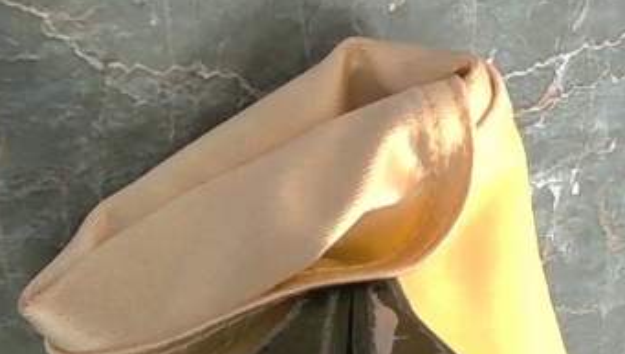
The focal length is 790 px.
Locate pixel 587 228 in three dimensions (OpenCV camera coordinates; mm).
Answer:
(74, 14, 208)

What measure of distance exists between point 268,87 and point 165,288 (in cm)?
3.7

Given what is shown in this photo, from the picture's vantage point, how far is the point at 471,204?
146mm

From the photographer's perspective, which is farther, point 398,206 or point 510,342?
point 510,342

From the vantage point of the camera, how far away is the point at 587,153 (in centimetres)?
19.5

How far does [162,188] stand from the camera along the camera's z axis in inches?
4.92

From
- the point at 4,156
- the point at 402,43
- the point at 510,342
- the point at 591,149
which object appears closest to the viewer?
the point at 4,156

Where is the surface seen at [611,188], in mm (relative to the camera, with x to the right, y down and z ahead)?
(80, 3, 208)

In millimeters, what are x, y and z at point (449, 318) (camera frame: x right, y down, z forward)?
(28, 29, 160)

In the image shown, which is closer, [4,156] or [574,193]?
[4,156]

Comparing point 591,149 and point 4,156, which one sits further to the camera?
point 591,149

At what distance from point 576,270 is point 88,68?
0.148 m

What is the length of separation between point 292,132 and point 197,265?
0.026 meters

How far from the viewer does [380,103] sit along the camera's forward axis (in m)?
0.123

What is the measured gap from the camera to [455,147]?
5.01 inches

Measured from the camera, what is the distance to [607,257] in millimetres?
220

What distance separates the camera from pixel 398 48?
5.30 inches

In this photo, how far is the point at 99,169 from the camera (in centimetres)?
12.2

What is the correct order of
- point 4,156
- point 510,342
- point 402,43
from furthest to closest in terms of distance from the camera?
point 510,342 > point 402,43 > point 4,156

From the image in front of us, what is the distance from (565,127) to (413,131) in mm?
79

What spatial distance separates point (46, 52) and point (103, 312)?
0.127ft

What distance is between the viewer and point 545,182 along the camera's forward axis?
189 mm

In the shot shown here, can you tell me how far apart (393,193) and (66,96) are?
0.050 m
